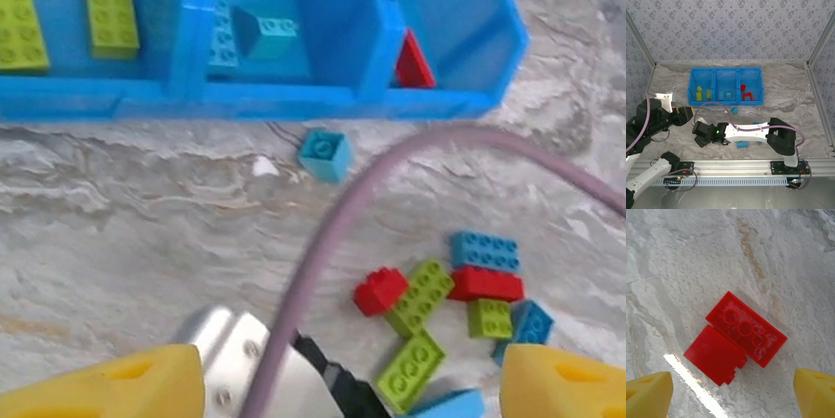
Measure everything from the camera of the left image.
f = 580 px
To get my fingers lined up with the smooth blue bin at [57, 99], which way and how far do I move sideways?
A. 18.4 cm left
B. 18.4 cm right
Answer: A. 18.4 cm left
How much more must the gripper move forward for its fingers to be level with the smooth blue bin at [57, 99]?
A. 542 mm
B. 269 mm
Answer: B. 269 mm
